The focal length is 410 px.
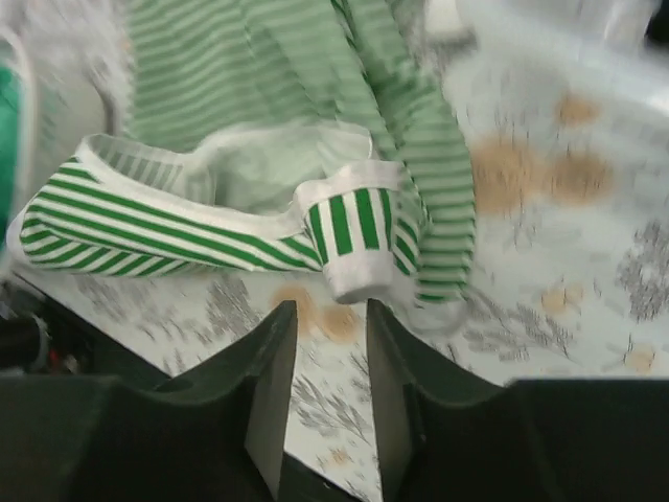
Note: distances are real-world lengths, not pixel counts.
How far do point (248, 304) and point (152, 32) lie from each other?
0.740ft

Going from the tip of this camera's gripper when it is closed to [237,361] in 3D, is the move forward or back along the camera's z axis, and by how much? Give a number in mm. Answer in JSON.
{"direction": "back", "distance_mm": 61}

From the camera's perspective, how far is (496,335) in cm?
24.3

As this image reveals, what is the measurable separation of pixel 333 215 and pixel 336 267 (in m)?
0.024

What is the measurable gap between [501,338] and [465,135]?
0.406 feet

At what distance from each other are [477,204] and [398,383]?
196mm

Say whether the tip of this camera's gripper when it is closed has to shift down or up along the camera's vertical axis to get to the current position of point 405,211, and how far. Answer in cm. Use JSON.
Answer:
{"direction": "up", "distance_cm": 4.1}

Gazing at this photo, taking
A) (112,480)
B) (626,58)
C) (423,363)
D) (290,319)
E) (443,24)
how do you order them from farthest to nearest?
(443,24)
(626,58)
(290,319)
(423,363)
(112,480)

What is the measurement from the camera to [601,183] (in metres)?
0.215

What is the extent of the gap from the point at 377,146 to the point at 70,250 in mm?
219

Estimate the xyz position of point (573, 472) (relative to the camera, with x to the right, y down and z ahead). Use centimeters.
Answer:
(1.7, 1.6, 3.0)

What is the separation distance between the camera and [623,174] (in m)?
0.210

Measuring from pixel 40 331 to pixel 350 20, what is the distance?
1.599 ft

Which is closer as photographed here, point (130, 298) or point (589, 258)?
point (589, 258)

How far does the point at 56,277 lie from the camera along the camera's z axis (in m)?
0.493

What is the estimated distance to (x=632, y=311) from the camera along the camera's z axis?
0.209 m

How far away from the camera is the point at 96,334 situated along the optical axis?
45.4 cm

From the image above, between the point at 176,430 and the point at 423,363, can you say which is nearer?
the point at 176,430

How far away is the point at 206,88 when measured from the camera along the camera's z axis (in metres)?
0.312

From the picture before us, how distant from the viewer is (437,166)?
254 millimetres

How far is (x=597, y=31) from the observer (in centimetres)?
21.1

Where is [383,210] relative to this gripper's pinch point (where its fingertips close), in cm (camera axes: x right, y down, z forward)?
(2.3, -4.0, 3.9)

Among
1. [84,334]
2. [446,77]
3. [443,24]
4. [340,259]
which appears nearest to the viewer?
[340,259]

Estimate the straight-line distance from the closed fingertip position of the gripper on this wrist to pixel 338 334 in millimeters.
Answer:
152

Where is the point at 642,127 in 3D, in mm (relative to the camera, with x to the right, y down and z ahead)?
(156, -65, 206)

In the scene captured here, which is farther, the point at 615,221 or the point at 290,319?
the point at 615,221

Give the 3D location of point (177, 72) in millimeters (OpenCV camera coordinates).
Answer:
(-123, -143, 319)
